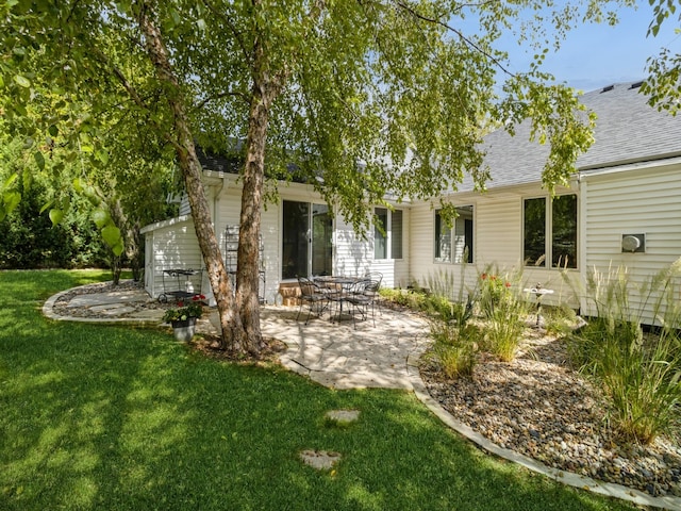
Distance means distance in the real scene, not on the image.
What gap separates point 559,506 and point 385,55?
19.4ft

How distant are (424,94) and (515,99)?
1.36 m

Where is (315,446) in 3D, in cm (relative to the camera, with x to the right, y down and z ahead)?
(-20, 153, 295)

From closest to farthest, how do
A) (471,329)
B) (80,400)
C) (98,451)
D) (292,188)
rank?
1. (98,451)
2. (80,400)
3. (471,329)
4. (292,188)

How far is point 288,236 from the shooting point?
9164mm

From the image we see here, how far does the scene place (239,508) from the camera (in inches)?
89.6

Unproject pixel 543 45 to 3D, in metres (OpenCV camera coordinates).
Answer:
(4.49, -4.65, 8.16)

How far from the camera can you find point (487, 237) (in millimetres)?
10000

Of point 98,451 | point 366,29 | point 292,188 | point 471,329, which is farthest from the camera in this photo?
point 292,188

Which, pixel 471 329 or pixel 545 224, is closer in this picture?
pixel 471 329

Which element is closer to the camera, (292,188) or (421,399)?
(421,399)

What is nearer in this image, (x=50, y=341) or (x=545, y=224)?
(x=50, y=341)

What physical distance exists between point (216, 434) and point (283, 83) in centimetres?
455

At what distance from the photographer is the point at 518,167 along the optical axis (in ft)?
30.7

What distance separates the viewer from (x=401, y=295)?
9672 millimetres

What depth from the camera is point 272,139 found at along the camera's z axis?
6828 mm

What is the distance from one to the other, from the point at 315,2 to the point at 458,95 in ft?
7.95

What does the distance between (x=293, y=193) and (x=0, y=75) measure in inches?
302

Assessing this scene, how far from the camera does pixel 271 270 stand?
349 inches

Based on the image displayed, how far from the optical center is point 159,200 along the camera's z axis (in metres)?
10.6

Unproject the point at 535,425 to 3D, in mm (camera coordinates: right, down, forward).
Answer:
(1800, 1564, 3395)

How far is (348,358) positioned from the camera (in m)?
5.17

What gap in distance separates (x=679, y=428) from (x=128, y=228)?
1205 cm
